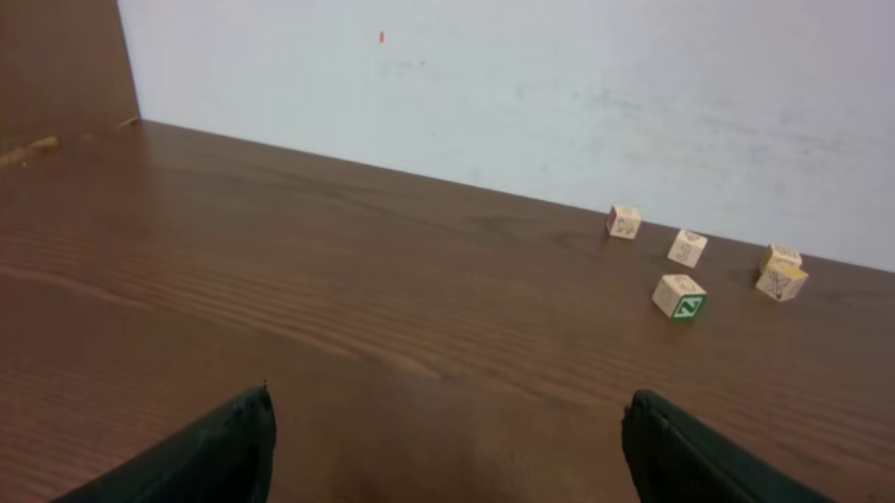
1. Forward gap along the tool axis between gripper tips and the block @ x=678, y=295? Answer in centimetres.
28.5 centimetres.
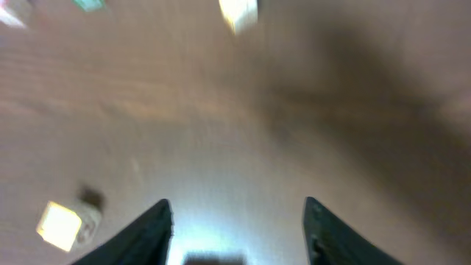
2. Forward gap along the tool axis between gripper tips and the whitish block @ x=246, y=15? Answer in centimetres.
20.7 centimetres.
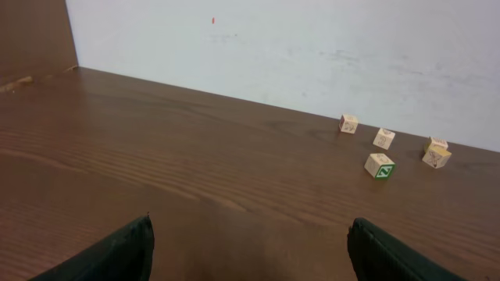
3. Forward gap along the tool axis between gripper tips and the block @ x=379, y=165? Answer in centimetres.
28.5 centimetres.
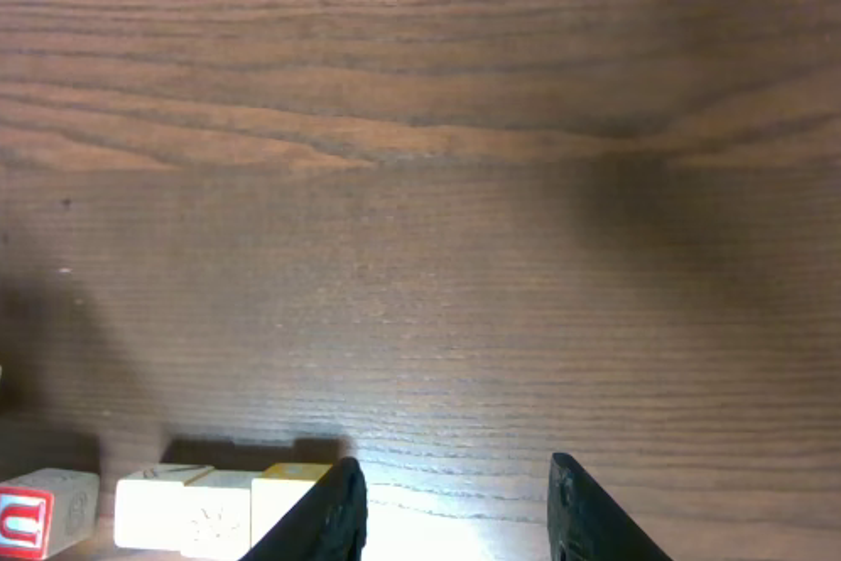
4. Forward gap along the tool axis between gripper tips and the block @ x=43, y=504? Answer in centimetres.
10.6 centimetres.
